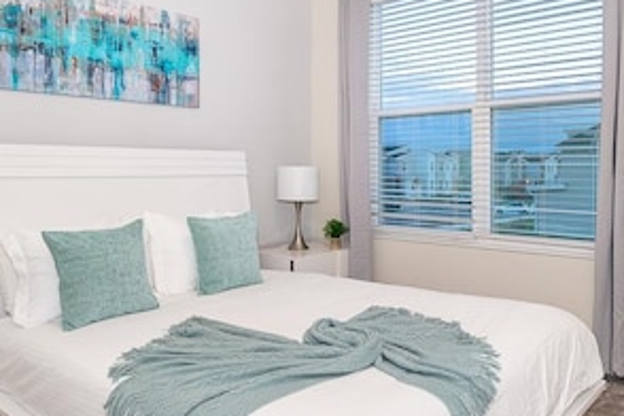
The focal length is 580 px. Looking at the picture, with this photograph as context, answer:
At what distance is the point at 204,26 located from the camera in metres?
3.96

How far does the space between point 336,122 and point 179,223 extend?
5.92 ft

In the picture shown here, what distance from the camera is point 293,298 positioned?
291 cm

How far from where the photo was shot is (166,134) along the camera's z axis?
3.81 m

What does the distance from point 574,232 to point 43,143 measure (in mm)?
3140

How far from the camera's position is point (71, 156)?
317 cm

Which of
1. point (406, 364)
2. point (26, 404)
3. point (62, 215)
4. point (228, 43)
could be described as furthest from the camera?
point (228, 43)

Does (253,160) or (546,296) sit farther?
(253,160)

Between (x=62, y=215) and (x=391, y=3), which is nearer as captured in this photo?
(x=62, y=215)

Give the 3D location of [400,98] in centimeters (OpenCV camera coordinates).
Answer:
(68, -85, 435)

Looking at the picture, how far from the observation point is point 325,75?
15.4 feet

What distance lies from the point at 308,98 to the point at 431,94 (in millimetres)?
1105

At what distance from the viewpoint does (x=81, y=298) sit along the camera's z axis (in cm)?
257

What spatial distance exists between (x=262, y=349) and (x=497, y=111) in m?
2.52

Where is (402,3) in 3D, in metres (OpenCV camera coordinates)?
(0.69, -1.57, 4.26)

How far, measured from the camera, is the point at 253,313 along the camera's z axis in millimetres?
2686

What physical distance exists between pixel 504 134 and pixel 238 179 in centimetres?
184

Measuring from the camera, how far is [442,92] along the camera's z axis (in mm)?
4086

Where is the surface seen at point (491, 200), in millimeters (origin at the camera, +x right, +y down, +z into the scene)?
(1226, -62, 3890)

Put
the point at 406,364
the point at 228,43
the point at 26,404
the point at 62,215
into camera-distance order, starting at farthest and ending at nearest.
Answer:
the point at 228,43
the point at 62,215
the point at 26,404
the point at 406,364

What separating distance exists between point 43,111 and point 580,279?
128 inches

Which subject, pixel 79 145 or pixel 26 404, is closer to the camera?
pixel 26 404

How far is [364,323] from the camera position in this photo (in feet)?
7.84
